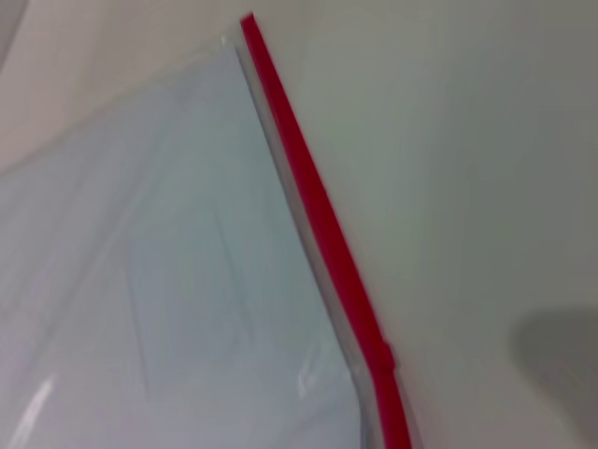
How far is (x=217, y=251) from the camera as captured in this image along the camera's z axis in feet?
0.964

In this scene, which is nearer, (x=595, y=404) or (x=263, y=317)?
(x=595, y=404)

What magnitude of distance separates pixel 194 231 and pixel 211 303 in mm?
43

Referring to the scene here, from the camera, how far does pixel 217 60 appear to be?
13.66 inches

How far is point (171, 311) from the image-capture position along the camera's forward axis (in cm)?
29.4

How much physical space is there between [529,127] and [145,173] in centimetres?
21.3

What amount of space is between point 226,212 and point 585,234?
168 mm

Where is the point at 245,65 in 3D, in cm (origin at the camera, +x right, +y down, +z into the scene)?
(-2.8, -9.5, 33.5)

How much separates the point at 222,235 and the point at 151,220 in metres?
0.052

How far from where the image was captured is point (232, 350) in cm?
26.9

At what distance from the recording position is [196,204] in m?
0.312

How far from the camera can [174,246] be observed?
0.308m

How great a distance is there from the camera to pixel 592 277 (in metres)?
0.202

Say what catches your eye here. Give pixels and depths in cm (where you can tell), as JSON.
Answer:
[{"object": "bag", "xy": [141, 281], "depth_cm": 31.1}, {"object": "zipper", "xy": [318, 214]}, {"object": "small bump", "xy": [385, 354]}]

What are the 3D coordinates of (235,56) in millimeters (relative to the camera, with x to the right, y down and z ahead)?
(-34, -102, 341)

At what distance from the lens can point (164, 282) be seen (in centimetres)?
30.3
